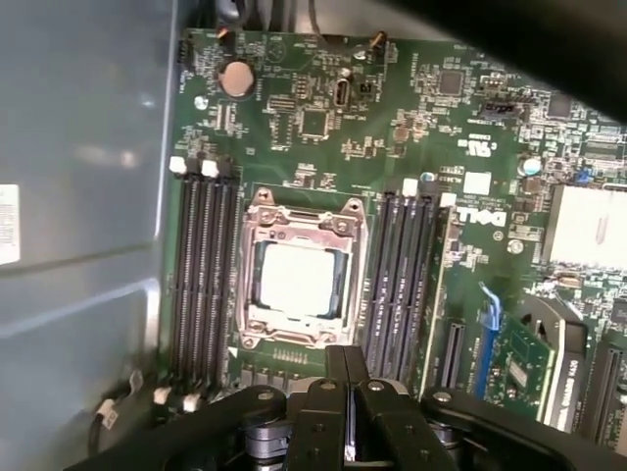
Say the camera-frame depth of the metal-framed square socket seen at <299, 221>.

23.0 cm

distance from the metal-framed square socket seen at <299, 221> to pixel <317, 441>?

15.6 cm

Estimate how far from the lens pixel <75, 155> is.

17.2 cm

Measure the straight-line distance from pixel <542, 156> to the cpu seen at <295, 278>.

15.3 cm

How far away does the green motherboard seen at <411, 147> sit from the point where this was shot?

22.0 cm

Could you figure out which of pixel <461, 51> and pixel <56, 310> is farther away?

pixel <461, 51>

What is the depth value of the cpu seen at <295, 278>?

23.1 cm

